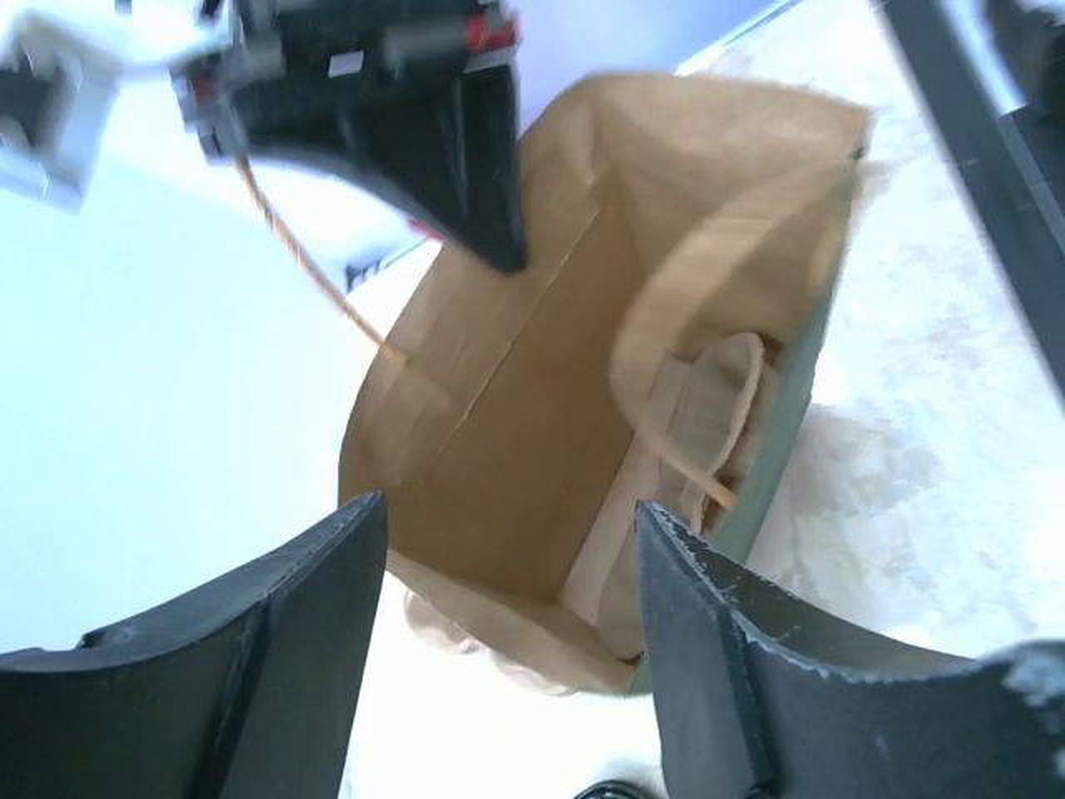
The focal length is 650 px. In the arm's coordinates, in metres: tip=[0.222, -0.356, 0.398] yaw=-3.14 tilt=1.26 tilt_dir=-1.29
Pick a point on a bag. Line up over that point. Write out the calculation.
Bag: pixel (533, 382)
Going straight down, the gripper lands at: (890, 578)
Offset right in the picture ≈ -0.085 m
Offset up in the picture ≈ 0.082 m
Picture right, in the arm's axes = (cos(yaw), sin(yaw)) = (cos(-3.14), sin(-3.14)) = (-1.000, -0.002)
Picture up, in the arm's axes = (-sin(yaw), cos(yaw)) = (0.002, -1.000)
Move = offset right * picture right + offset up * picture up = -0.085 * (-1.000, -0.002) + 0.082 * (0.002, -1.000) = (0.085, -0.082) m
New position = tip + move = (0.222, -0.356) + (0.085, -0.082) = (0.307, -0.438) m
Length of the move = sqrt(0.085^2 + (-0.082)^2) = 0.118 m
Lined up before the move (within 0.02 m)? 0.118 >= 0.02, so no
